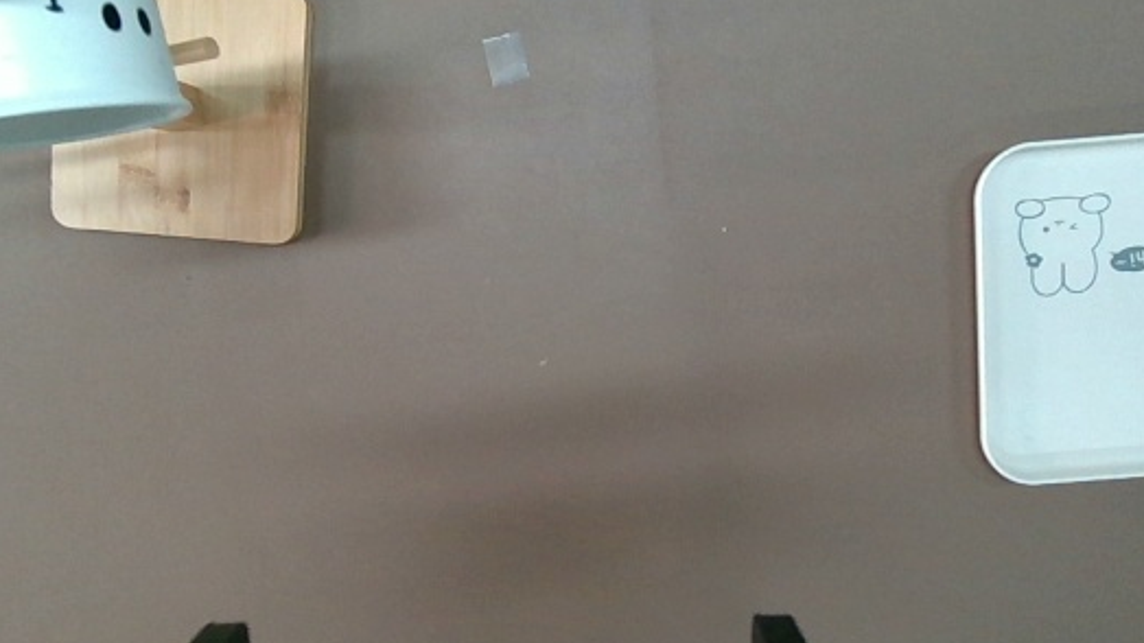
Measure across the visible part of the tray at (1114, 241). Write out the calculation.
Real span ≈ 21.9 cm
Edges: (1112, 136), (1122, 475)
Apparent span = √((1122 − 1112)² + (475 − 136)²) = 339 px
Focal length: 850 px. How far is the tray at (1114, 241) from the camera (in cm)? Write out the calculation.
Depth = focal length × real span / apparent span = 850 × 21.9 / 339 = 54.9 cm
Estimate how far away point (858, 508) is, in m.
0.559
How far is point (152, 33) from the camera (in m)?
0.300
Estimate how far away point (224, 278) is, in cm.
55.4
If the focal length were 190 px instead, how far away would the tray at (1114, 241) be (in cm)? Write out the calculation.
Depth = focal length × real span / apparent span = 190 × 21.9 / 339 = 12.3 cm
